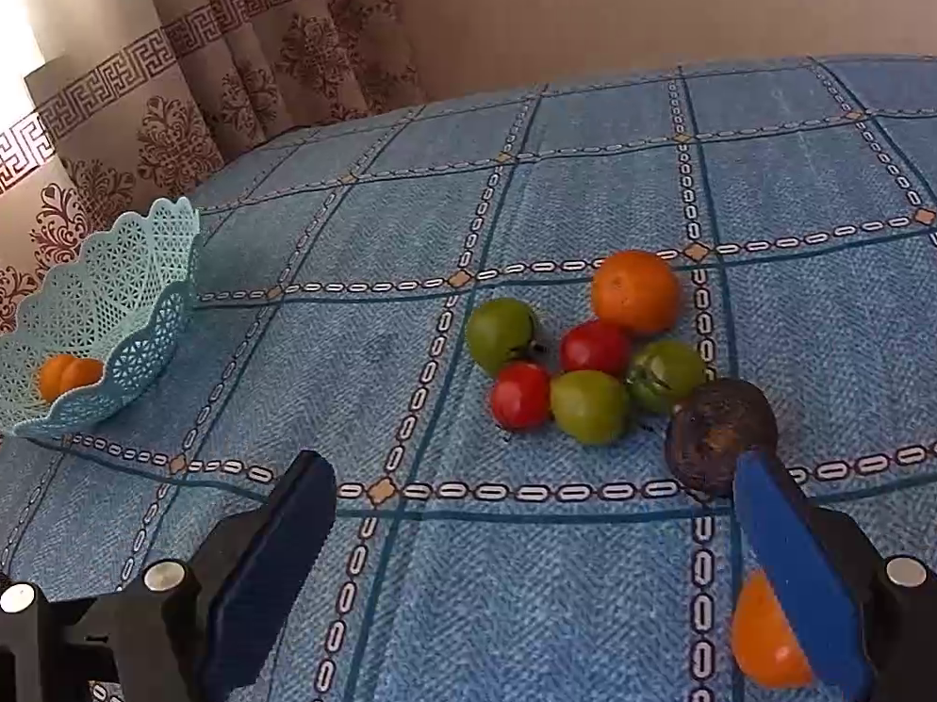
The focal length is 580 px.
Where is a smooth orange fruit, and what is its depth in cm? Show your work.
Pixel: (636, 294)
Endpoints: (592, 285), (679, 298)
Span in pixels = √((679 − 592)² + (298 − 285)²) = 88 px
Physical span ≈ 3.7 cm
Distance = focal length × physical span ÷ span in pixels = 580 × 3.7 ÷ 88 = 24.4 cm
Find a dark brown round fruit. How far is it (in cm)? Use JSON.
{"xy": [726, 417], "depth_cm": 18.5}
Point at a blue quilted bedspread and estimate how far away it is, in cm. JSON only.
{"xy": [501, 694], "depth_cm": 15.2}
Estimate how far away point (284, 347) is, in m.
0.30
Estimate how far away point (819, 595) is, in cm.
7.0
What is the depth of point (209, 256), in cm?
40.0
